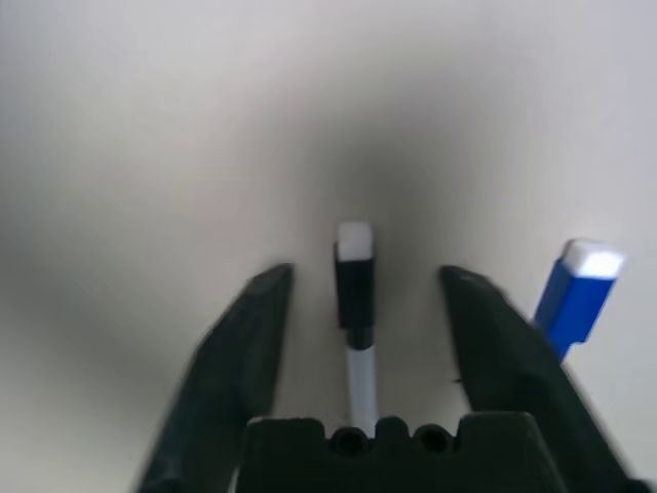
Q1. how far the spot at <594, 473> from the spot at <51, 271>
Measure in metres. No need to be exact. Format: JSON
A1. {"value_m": 0.15}

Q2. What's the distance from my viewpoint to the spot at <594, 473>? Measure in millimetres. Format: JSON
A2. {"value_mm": 61}

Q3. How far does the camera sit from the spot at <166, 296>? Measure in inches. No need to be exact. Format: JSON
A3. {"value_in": 5}

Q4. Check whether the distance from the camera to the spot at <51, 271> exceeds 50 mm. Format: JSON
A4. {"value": true}

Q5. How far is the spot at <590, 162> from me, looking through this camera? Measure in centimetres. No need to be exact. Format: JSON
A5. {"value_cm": 10}

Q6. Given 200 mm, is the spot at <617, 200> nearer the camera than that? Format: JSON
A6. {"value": true}

